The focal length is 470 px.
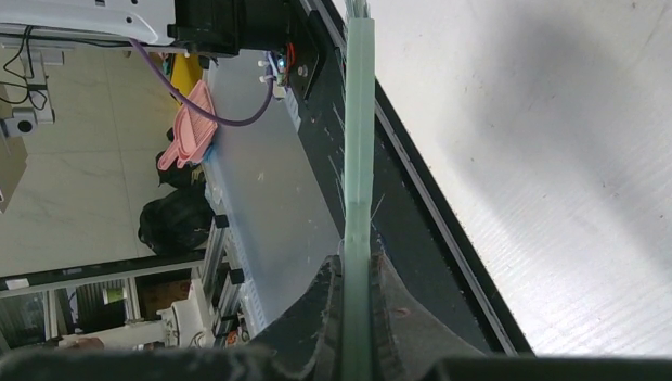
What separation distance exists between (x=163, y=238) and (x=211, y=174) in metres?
1.86

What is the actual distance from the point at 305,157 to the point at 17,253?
2647 mm

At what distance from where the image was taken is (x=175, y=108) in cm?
340.7

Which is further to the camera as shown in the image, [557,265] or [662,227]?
[557,265]

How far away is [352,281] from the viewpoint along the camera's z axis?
116mm

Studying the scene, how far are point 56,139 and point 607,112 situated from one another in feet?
10.89

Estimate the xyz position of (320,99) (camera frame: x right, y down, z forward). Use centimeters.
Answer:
(-1.7, -10.0, 52.5)

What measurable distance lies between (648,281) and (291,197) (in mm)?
463

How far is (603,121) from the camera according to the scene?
23.7 centimetres

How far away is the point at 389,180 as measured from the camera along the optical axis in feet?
1.38

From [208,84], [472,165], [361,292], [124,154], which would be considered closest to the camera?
[361,292]

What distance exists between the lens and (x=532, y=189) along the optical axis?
0.28 m

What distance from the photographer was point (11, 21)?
1.391 ft

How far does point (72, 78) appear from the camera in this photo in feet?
10.55

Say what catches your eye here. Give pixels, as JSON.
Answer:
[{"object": "green plastic hand brush", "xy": [358, 109]}]

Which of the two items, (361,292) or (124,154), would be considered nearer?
(361,292)

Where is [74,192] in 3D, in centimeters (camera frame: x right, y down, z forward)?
(-154.7, 1.5, 285.2)

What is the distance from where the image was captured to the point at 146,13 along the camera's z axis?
0.48 metres
